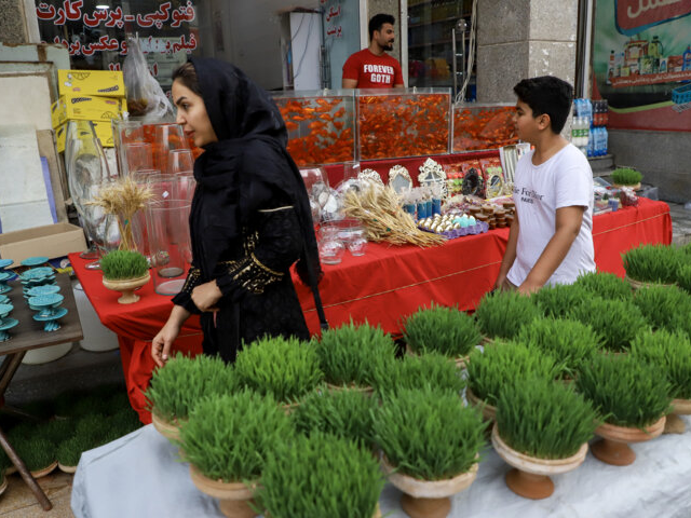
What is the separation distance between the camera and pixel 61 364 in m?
3.32

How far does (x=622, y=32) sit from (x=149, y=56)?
19.0 feet

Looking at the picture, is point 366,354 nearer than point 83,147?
Yes

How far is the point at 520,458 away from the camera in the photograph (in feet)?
2.94

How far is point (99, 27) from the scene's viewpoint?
5498 millimetres

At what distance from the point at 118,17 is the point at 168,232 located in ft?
14.0

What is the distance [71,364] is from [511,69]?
4359 millimetres

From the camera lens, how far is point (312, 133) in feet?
10.9

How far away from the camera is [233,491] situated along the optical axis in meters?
0.85

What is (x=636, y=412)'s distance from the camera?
0.97m

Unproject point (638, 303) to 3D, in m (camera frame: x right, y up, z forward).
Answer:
(0.74, -0.11, 1.43)

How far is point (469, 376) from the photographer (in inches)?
43.2

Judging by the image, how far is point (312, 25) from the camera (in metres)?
6.96

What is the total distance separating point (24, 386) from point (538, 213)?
2818mm

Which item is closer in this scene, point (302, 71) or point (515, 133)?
point (515, 133)

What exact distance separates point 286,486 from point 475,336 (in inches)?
26.1

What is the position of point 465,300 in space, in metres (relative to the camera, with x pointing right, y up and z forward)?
(0.65, -0.22, 3.05)

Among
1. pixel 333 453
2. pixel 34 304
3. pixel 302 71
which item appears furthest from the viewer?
pixel 302 71

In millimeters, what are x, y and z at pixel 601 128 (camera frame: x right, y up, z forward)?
(3255, 1651, 7202)

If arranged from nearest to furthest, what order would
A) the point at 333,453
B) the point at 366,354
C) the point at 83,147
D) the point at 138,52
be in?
the point at 333,453 → the point at 366,354 → the point at 83,147 → the point at 138,52

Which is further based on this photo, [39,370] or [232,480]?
[39,370]

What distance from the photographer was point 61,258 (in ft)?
11.4

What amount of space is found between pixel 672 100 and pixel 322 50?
429cm
